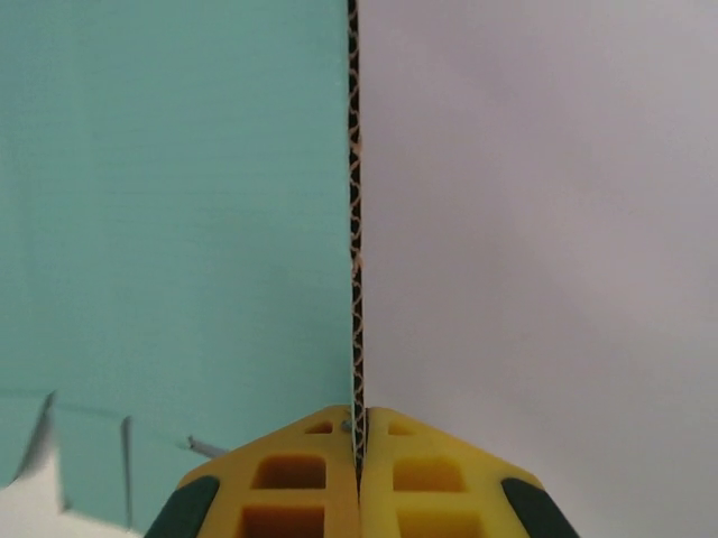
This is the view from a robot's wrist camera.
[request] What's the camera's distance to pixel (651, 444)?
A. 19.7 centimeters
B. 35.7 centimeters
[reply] A. 19.7 centimeters
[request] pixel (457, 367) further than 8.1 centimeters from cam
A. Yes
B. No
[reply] A. Yes
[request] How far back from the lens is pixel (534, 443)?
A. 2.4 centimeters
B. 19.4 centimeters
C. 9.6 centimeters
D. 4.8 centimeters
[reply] B. 19.4 centimeters
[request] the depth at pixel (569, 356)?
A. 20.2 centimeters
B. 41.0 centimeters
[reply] A. 20.2 centimeters
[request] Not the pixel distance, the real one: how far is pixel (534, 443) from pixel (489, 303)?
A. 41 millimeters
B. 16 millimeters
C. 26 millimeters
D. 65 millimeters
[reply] D. 65 millimeters
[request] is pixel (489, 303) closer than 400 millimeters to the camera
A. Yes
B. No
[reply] A. Yes
